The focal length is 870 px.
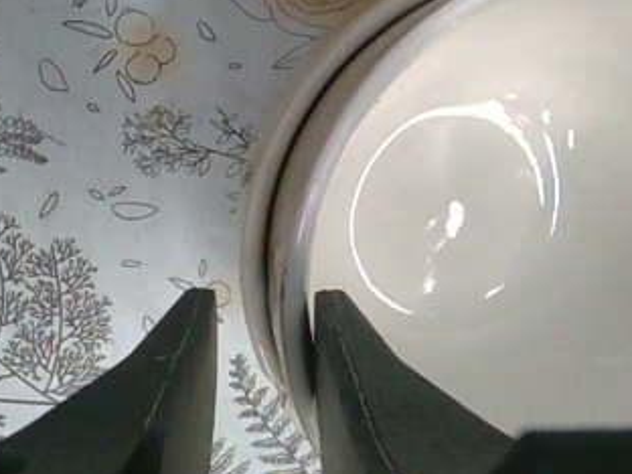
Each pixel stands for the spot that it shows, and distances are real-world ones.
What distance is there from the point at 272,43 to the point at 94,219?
6.3 centimetres

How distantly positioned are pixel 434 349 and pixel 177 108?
3.37 inches

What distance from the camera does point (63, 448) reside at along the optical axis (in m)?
0.078

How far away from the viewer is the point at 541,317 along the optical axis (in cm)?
21.1

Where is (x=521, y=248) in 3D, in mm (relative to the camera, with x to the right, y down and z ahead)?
(49, 2, 212)

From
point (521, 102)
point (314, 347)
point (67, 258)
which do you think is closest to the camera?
point (314, 347)

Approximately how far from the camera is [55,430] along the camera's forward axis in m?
0.085

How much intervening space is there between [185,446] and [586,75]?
0.410 ft

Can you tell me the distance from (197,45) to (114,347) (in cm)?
8.1

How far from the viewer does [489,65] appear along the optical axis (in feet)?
0.609

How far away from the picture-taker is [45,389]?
22.5cm

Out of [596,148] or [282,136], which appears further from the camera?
[596,148]

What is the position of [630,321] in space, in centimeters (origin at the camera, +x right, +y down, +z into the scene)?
(7.1, 1.9, 20.0)

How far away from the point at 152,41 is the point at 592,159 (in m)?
0.106

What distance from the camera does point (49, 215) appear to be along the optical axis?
0.212 metres

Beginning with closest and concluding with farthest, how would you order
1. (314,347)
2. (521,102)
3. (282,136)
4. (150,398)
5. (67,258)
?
(150,398), (314,347), (282,136), (521,102), (67,258)

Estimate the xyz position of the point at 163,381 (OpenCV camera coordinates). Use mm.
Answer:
(-17, 16, 98)

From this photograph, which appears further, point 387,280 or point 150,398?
point 387,280

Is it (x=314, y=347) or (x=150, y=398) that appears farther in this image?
(x=314, y=347)

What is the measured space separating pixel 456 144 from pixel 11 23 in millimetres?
107

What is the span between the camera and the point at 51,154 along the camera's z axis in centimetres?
20.8

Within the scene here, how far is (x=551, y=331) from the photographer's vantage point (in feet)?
0.685

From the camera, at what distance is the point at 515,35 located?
176mm
